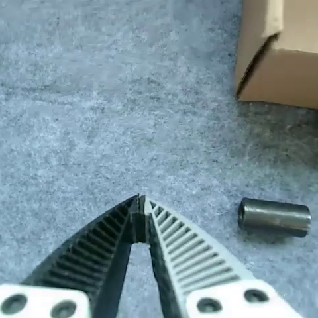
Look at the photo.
The loose sleeve @ (x=274, y=216): how wide?
~1.6 cm

The loose sleeve @ (x=274, y=216) is how far from the camera?
~15.5 cm

